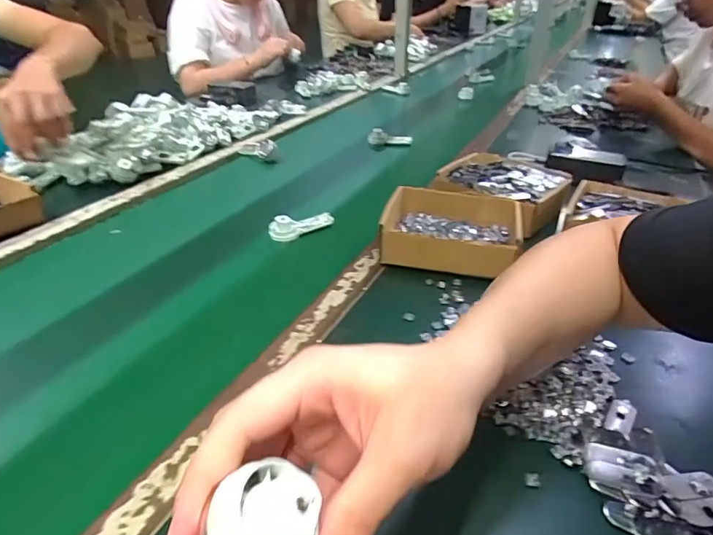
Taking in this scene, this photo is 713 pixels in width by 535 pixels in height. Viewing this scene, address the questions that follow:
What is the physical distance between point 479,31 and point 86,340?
268.3 centimetres

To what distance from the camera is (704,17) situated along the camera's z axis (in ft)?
3.14

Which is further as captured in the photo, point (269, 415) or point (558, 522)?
point (558, 522)

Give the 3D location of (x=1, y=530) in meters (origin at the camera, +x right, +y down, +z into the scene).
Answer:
(-0.251, 0.187, 0.332)

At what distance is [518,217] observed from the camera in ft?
2.05

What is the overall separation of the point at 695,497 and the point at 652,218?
20.4 centimetres

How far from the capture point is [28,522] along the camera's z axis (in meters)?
0.34

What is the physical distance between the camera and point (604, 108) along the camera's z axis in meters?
1.07

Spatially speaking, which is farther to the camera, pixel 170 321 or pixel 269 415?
pixel 170 321

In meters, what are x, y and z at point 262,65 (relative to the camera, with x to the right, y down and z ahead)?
(-0.301, -0.653, 1.492)

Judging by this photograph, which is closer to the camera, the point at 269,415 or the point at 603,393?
the point at 269,415

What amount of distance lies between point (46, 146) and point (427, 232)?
0.61 metres

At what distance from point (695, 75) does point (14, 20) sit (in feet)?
4.91

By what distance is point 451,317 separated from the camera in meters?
0.48

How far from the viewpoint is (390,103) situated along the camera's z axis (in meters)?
1.22

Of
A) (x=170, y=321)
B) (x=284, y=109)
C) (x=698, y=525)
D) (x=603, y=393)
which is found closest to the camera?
(x=698, y=525)

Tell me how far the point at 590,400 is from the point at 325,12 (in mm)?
2229

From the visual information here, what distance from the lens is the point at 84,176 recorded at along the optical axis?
789 millimetres

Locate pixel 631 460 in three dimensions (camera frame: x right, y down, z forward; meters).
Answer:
(0.207, 0.145, 0.327)

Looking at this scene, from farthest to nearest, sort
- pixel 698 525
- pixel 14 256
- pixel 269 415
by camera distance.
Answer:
pixel 14 256
pixel 698 525
pixel 269 415

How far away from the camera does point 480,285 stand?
1.738 feet

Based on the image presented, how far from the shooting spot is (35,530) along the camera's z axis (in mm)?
339

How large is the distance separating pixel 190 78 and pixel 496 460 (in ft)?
4.64
